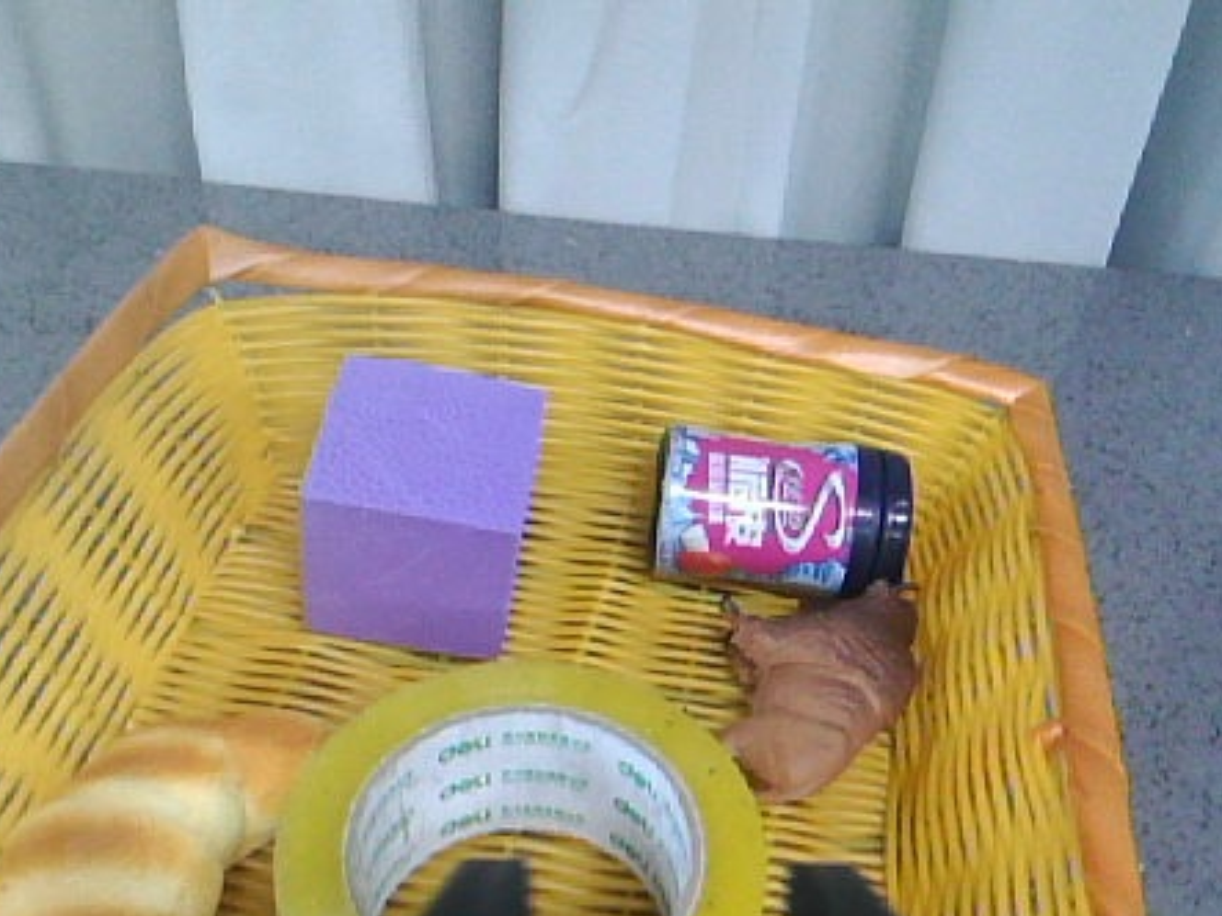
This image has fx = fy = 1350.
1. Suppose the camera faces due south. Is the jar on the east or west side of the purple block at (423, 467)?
west
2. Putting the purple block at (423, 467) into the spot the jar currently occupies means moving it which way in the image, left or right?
right
